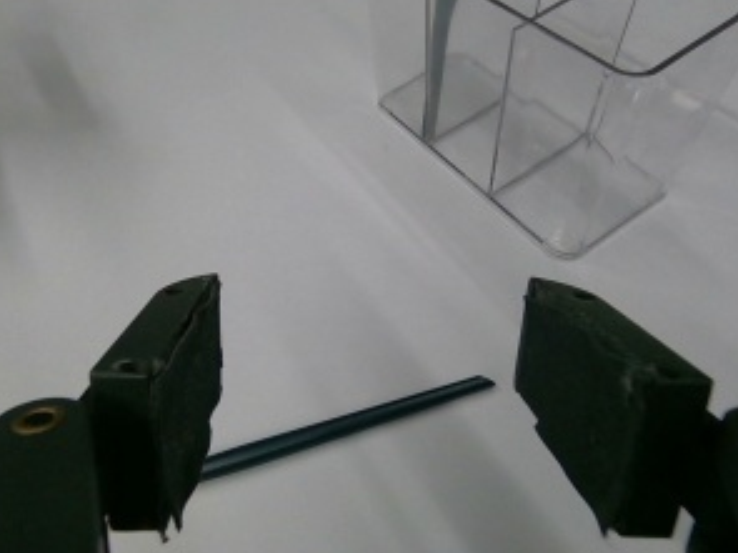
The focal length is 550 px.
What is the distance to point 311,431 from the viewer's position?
0.612 ft

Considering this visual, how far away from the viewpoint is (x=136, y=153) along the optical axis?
0.914 feet

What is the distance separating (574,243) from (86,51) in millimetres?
317

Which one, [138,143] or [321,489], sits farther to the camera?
[138,143]

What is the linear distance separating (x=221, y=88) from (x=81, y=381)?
17.7 centimetres

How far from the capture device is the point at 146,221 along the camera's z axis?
0.252 metres

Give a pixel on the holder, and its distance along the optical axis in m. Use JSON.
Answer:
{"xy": [561, 111], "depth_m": 0.172}

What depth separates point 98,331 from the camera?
22.1 centimetres

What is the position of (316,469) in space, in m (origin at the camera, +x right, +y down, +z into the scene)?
(-0.018, 0.065, 0.183)

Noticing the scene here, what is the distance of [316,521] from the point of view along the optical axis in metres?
0.175

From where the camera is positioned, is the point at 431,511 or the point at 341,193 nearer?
the point at 431,511

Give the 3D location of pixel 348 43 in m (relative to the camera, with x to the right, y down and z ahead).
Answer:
(-0.012, -0.133, 0.309)

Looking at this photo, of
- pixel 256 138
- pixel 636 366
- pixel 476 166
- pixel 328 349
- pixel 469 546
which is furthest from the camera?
pixel 256 138

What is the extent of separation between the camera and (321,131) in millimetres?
272

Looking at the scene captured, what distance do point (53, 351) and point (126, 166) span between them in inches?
4.16

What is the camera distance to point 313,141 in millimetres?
268

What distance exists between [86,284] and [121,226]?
3.4 centimetres

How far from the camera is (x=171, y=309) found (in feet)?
0.272
